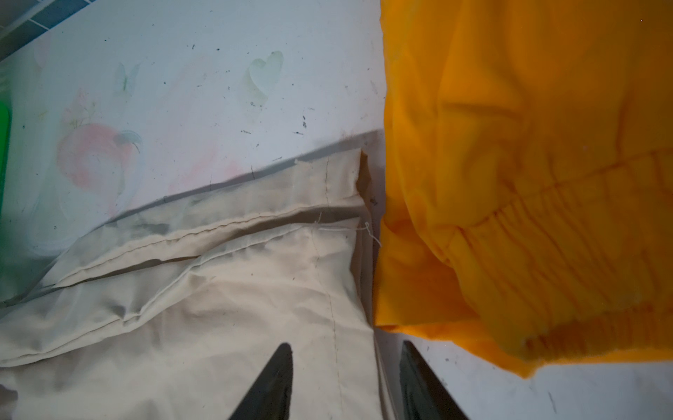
**Please report the distance between the lens and the spot at [312, 214]. In millimeters, please.**
148 mm

**Does the gap between the lens and the spot at [242, 117] exceed 99 mm?**
yes

**Which is the more faraway one, the spot at [187, 48] or the spot at [262, 61]?**
the spot at [187, 48]

**Give the depth of the spot at [590, 364] relative to the camera. In millimeters, please.**
110 mm

**What's the camera's distance to the spot at [475, 172] (millimeters)?**
92 mm

**What's the distance to the spot at [170, 152] from the camera position (millimeters)?**
232 mm

**Give the 3D distance separating the spot at [187, 48] and the spot at [590, 364]. In millimeters, please.**
367 mm

